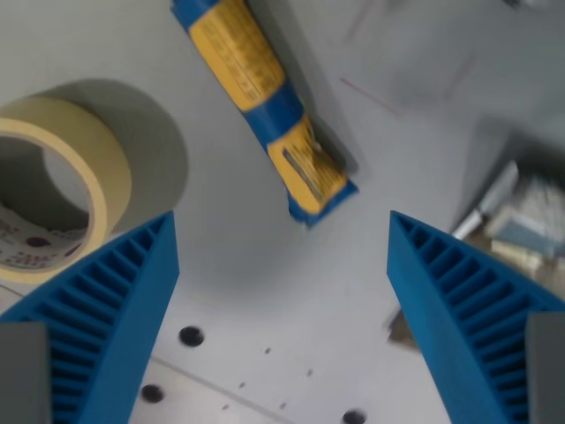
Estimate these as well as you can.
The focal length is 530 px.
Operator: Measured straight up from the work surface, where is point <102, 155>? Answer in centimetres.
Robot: 2.8
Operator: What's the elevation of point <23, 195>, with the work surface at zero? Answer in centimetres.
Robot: 0.0
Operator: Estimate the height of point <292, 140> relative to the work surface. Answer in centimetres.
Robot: 3.2
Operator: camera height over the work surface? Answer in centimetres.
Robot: 31.0
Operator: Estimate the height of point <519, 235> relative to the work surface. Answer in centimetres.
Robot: 2.4
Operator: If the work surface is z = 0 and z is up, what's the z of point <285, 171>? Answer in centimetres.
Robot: 3.0
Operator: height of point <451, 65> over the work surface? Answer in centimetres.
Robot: 0.0
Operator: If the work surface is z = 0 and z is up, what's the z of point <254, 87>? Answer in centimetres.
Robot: 3.4
